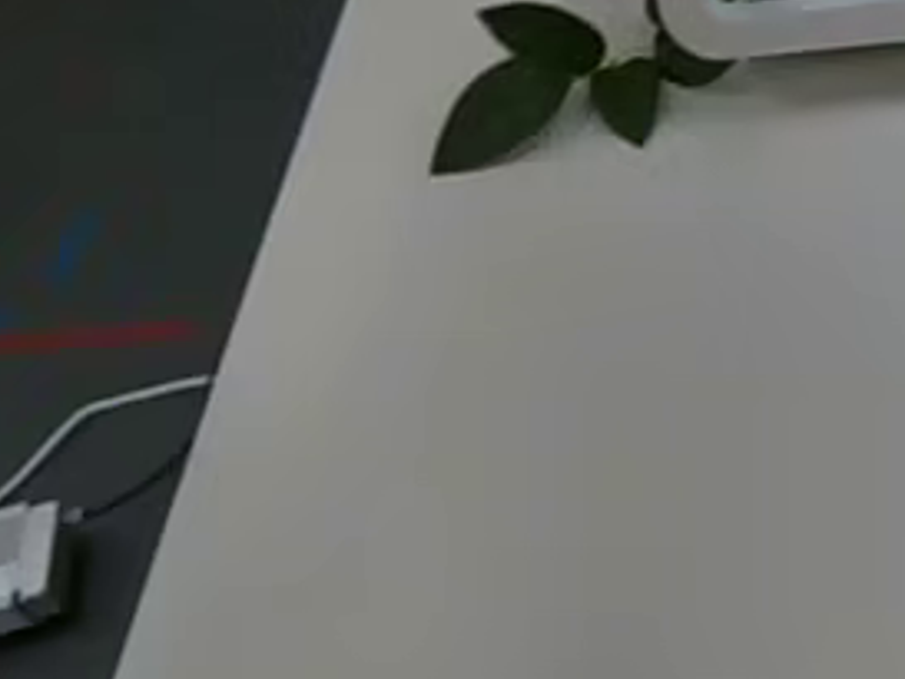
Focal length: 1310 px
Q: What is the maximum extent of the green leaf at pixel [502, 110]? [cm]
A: About 6.7 centimetres
